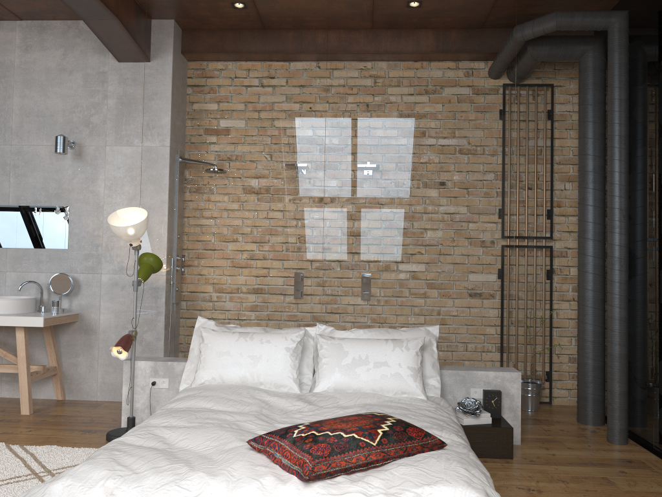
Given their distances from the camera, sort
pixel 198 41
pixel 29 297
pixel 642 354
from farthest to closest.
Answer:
pixel 29 297 > pixel 198 41 > pixel 642 354

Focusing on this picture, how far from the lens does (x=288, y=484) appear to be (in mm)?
2101

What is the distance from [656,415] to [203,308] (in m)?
3.27

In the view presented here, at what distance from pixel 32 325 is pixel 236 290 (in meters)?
1.65

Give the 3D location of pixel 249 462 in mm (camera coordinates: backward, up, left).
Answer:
(-2265, -844, 320)

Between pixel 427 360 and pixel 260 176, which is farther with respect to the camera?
pixel 260 176

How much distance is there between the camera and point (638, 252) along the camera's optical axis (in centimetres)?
418

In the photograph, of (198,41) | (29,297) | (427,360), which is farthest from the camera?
(29,297)

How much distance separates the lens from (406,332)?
3948 mm

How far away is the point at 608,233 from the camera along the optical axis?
4.11m

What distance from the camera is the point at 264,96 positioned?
4.36 m

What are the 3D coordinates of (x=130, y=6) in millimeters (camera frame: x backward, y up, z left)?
(-4623, 1952, 1619)

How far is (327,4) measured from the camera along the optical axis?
436 cm

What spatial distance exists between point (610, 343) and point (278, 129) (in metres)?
2.87

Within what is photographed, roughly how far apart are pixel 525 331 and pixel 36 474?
394 centimetres

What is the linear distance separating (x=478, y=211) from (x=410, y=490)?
258 cm

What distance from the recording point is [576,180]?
5.24 meters

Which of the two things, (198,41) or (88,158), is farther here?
(88,158)

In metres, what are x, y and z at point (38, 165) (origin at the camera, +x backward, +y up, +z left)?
(-5.10, 0.74, 2.60)

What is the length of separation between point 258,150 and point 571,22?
2.45 meters

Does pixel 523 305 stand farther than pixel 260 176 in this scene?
Yes

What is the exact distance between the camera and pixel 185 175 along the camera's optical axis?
437cm

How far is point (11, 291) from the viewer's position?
507 centimetres
